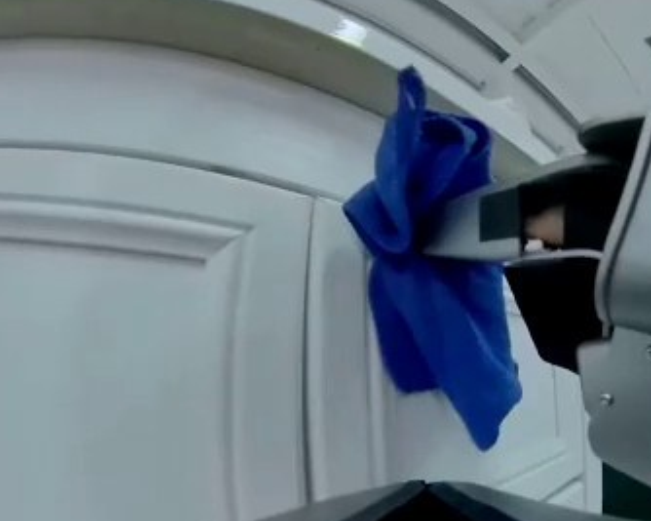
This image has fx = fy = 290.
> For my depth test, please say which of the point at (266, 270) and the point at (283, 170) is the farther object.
The point at (283, 170).
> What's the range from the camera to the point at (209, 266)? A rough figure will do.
16cm.
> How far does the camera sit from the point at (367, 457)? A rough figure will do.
13cm.
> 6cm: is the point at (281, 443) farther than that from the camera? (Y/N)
Y.
